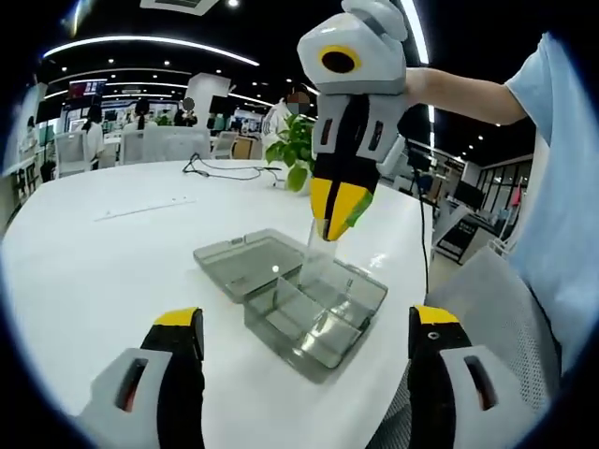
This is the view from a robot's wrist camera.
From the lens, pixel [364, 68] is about 0.099 m away.
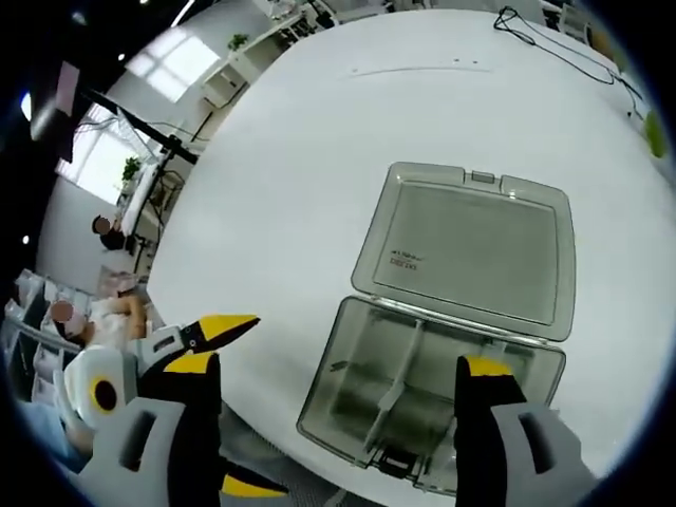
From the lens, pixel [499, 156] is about 0.164 m away.
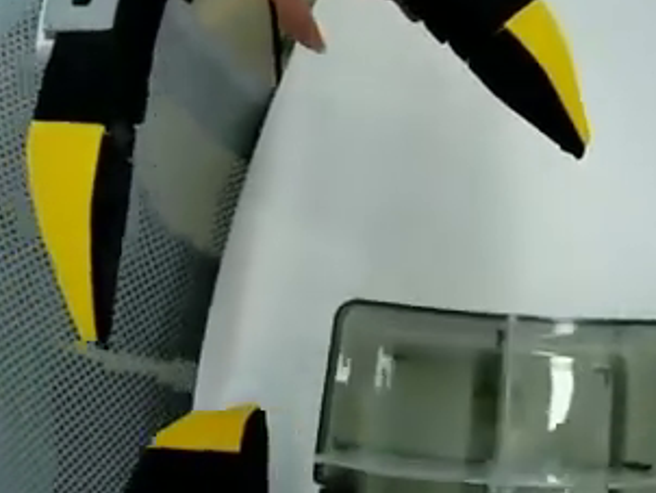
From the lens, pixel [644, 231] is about 0.171 m away.
